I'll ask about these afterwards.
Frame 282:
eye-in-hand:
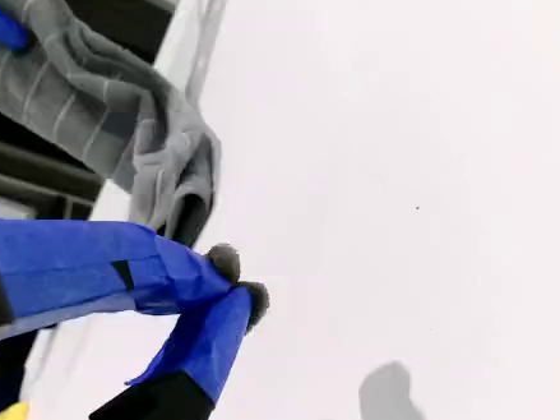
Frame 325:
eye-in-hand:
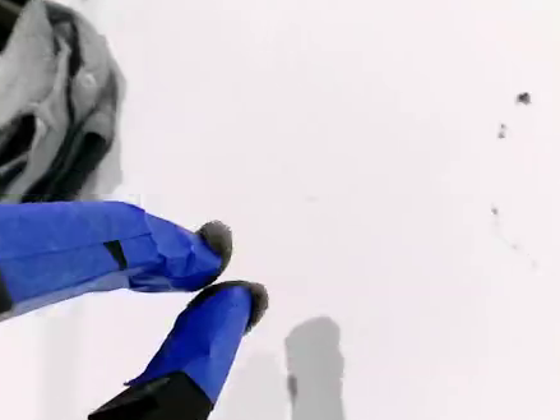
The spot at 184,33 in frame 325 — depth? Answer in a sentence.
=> Its depth is about 310 mm.
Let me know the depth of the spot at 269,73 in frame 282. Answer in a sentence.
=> The camera is 318 mm from the spot at 269,73 in frame 282.
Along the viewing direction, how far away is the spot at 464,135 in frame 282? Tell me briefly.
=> About 156 mm.
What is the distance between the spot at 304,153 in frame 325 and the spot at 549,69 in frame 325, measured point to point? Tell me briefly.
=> 81 mm or so.
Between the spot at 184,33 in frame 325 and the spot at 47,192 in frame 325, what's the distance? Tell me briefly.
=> About 125 mm.
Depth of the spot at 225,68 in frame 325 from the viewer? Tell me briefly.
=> Depth: 260 mm.
